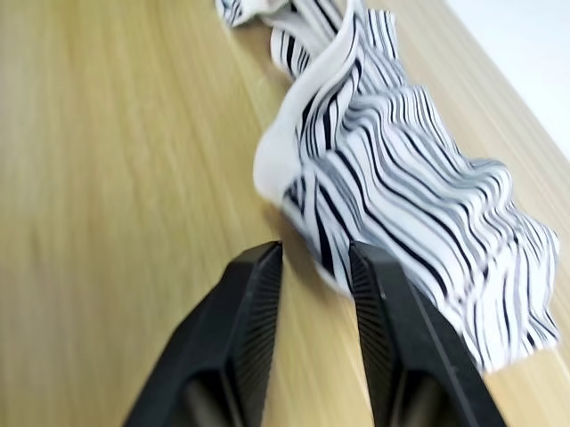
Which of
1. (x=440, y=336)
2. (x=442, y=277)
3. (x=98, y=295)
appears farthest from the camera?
(x=442, y=277)

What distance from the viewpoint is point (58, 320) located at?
0.080m

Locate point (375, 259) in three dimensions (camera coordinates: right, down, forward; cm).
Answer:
(2.3, 0.8, 7.5)

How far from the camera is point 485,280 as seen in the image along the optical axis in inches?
4.86

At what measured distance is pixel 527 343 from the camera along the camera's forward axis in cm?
13.1

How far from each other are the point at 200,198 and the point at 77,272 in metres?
0.048

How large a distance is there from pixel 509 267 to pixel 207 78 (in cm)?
17.6

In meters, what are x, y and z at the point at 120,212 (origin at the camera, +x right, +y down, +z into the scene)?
(-0.062, -0.006, 0.099)

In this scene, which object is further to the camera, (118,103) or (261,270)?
(118,103)

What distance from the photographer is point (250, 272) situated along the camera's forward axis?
70 mm

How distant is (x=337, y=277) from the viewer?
10.1cm

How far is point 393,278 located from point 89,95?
13.8 cm

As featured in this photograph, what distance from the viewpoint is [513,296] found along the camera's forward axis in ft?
0.424

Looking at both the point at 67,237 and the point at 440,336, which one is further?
the point at 67,237

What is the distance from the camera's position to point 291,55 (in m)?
0.153

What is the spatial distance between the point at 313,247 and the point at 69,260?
82 mm

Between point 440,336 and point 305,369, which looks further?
point 305,369

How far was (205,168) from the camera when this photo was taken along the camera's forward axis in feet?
0.385

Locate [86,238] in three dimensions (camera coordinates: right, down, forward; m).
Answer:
(-0.069, 0.003, 0.092)

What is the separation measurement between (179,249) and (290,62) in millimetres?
122

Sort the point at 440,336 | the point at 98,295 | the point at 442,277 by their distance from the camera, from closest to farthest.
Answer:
the point at 440,336 → the point at 98,295 → the point at 442,277

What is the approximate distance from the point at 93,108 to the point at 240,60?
0.079 meters

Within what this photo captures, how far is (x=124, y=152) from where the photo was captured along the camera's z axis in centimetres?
10.9
